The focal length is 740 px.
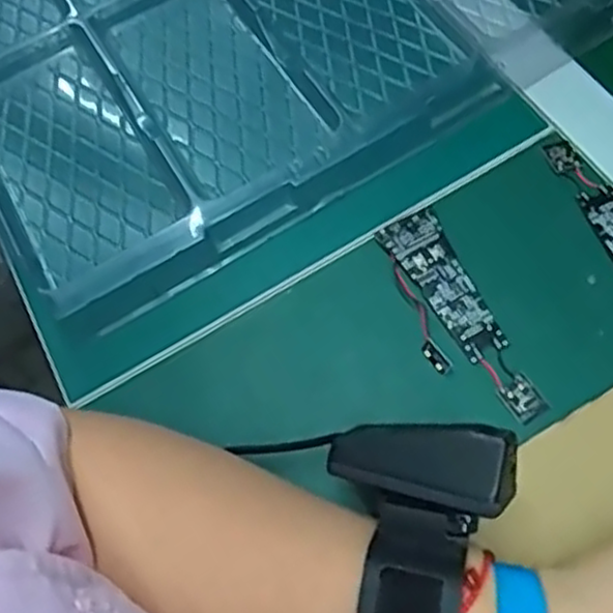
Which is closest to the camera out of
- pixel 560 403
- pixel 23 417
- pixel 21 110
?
pixel 23 417

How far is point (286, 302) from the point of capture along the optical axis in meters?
0.38

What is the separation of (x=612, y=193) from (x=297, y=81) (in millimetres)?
191

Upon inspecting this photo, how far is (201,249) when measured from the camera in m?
0.38

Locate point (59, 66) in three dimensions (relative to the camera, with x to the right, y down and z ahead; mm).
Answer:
(-157, -153, 454)

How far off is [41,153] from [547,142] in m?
0.29

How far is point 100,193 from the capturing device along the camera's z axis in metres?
0.42

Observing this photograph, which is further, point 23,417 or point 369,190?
point 369,190

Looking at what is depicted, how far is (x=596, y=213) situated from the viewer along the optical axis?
38.2 cm

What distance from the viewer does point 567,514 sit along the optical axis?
0.34 m

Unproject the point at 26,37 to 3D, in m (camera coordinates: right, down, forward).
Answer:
(-0.180, -0.173, 0.455)

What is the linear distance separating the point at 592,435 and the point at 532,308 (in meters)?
0.06

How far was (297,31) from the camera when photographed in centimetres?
44.5

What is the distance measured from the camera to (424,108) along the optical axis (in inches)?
15.65

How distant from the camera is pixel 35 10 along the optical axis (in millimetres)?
495

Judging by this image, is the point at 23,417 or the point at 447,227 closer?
the point at 23,417

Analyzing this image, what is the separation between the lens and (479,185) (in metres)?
0.40

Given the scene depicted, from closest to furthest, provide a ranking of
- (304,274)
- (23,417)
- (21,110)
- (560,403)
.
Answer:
(23,417), (560,403), (304,274), (21,110)

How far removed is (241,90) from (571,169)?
7.74 inches

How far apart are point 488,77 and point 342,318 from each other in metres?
0.17

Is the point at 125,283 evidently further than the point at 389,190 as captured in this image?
No

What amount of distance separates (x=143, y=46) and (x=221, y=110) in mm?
80

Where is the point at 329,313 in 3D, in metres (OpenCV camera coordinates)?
(0.012, 0.002, 0.378)
